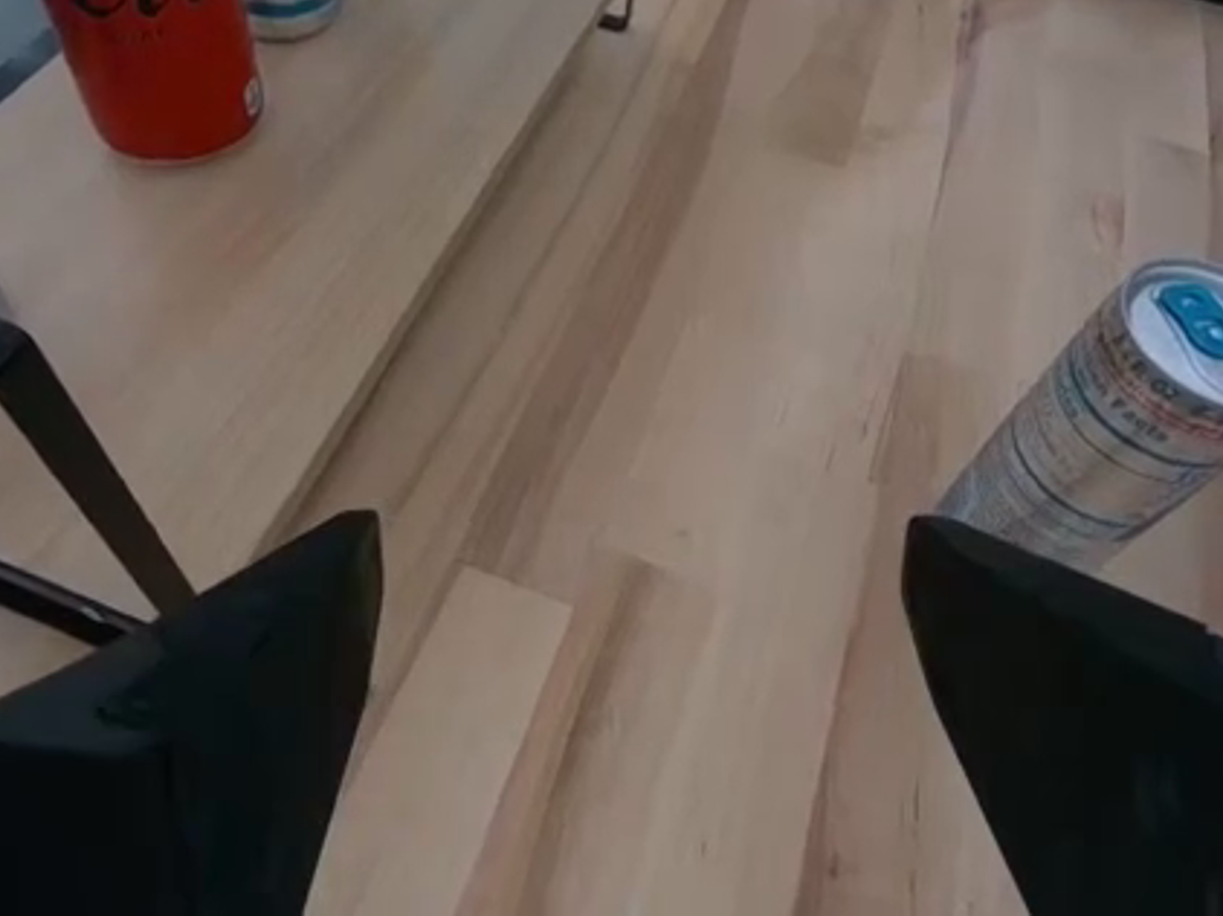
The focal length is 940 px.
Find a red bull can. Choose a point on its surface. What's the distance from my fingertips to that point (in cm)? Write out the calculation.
Where the fingertips would meet: at (669, 568), depth ≈ 11.0 cm
Red bull can: at (1183, 375), depth ≈ 23.8 cm
Forward = object depth − fingertip depth = 23.8 − 11.0 = 12.8 cm
Right of the fingertips ≈ 14.4 cm
Down from the fingertips ≈ -2.7 cm
Straight-line distance = √(forward² + right² + down²) = √(12.8² + 14.4² + (-2.7)²) = 19.5 cm
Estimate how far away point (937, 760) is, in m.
0.310
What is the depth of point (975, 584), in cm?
9.2
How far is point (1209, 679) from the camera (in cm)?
6.7
